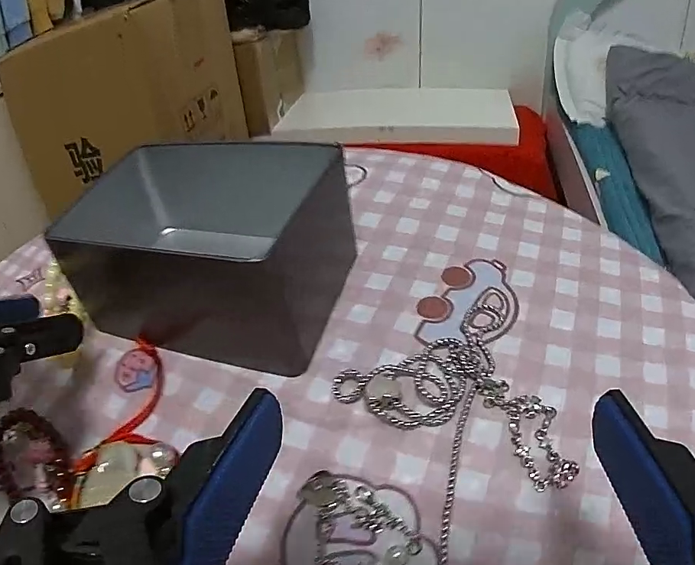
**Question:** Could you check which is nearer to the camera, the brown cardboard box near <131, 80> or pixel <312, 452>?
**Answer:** Pixel <312, 452> is closest.

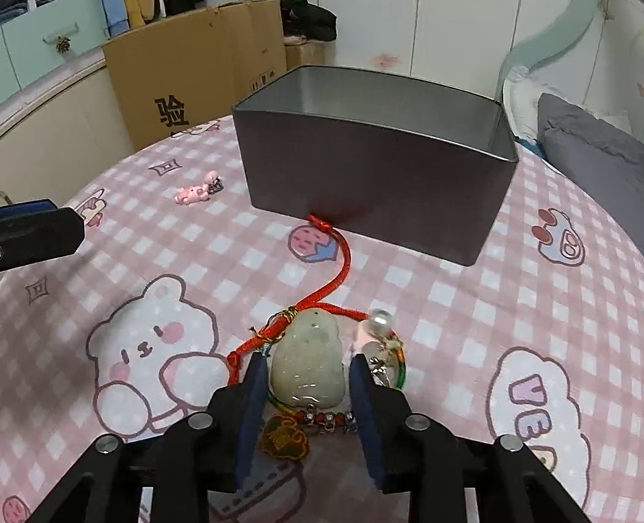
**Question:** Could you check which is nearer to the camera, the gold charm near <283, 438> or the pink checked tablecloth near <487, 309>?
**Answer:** The gold charm is closest.

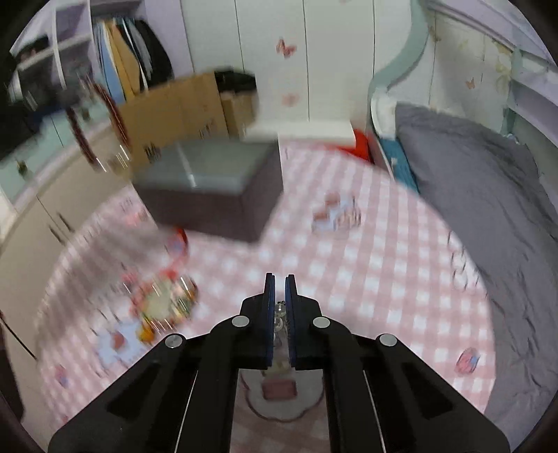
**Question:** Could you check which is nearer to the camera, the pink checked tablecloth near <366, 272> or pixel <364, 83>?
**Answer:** The pink checked tablecloth near <366, 272> is closest.

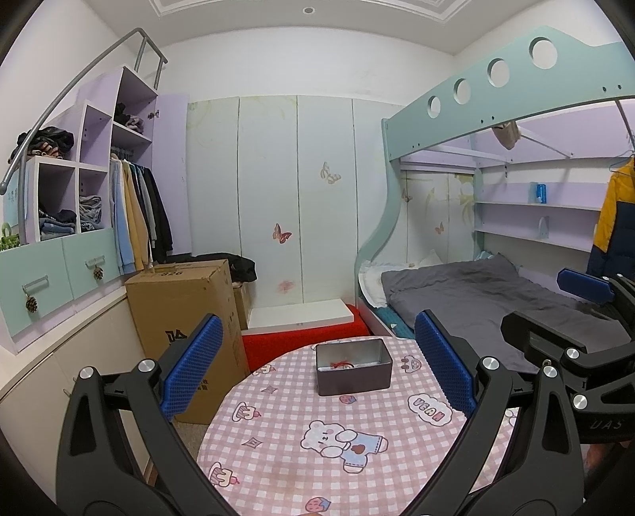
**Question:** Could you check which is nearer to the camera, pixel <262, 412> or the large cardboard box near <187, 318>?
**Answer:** Pixel <262, 412> is closest.

